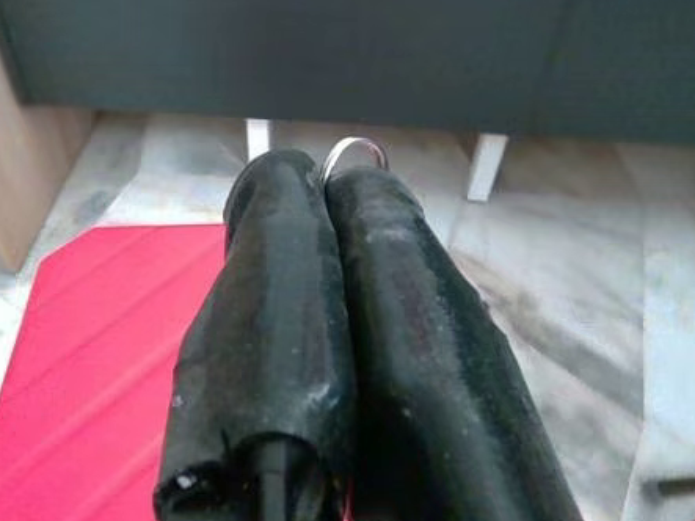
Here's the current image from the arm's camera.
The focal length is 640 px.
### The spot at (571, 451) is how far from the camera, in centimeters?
about 90.5 centimeters

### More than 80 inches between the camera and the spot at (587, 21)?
no

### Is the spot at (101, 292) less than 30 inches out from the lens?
yes

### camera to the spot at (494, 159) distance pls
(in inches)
about 44.2 inches

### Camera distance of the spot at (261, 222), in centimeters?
about 6.9 centimeters

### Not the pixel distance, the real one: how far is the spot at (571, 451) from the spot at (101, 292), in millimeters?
about 697 millimeters

